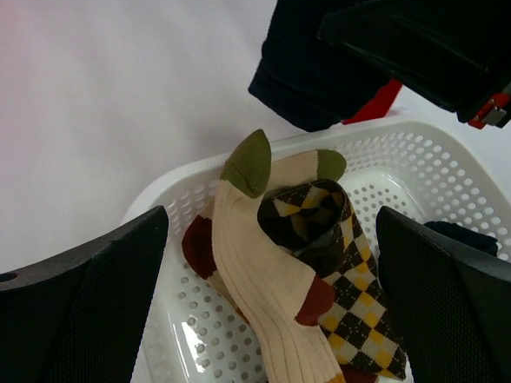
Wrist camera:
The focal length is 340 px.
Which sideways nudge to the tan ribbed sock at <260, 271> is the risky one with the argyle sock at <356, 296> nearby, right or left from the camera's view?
Right

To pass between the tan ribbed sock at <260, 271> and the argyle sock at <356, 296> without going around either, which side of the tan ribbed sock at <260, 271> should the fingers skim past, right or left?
Right

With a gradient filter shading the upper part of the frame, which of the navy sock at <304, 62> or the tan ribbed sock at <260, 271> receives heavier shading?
The navy sock

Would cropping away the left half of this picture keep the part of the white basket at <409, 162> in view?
Yes

